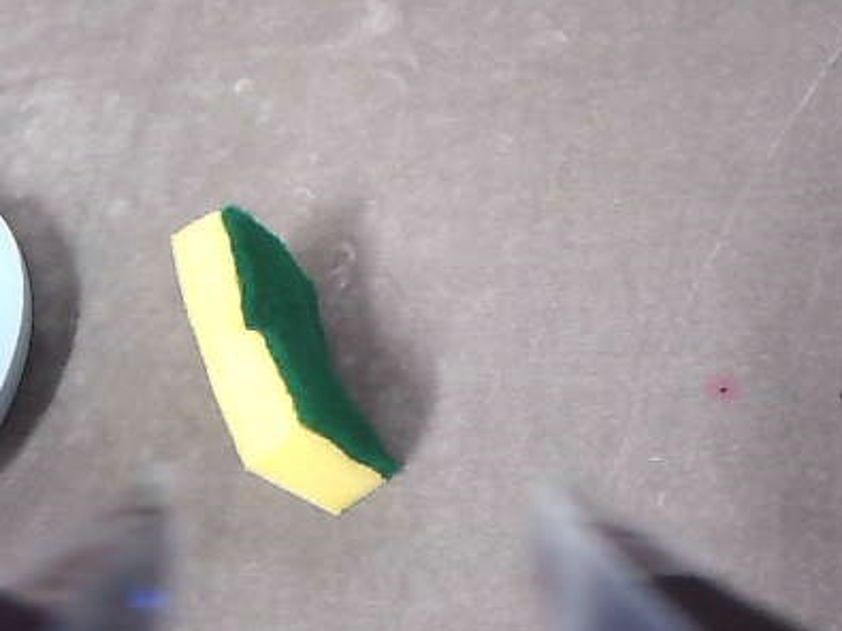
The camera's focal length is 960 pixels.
> I need to line up with the yellow sponge. How far sideways? Give it in inches. Tell me briefly.
That's 1.1 in left.
> How far is the yellow sponge in front of your fingers, counting only the direction they point? Give it in inches. Tell me briefly.
Still 6.9 in.
